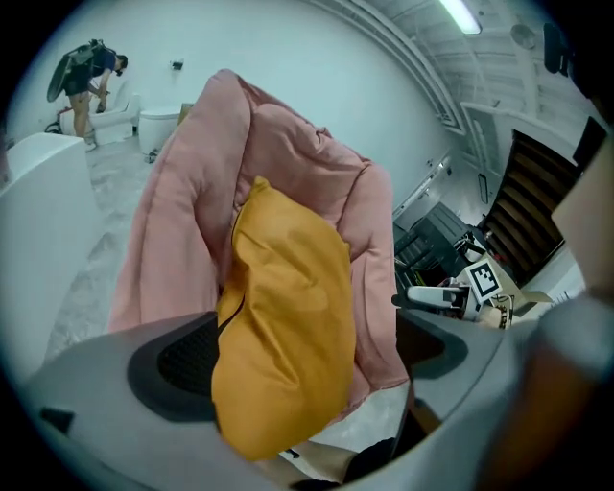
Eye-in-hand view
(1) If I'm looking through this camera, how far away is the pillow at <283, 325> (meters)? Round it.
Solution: ~0.19m.
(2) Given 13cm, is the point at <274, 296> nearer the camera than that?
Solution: No.
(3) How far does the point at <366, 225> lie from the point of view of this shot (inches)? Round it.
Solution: ~18in.
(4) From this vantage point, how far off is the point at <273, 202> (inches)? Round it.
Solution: ~11in.
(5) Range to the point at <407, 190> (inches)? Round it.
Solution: ~101in.
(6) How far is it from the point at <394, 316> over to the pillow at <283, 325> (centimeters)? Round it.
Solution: ~33cm.
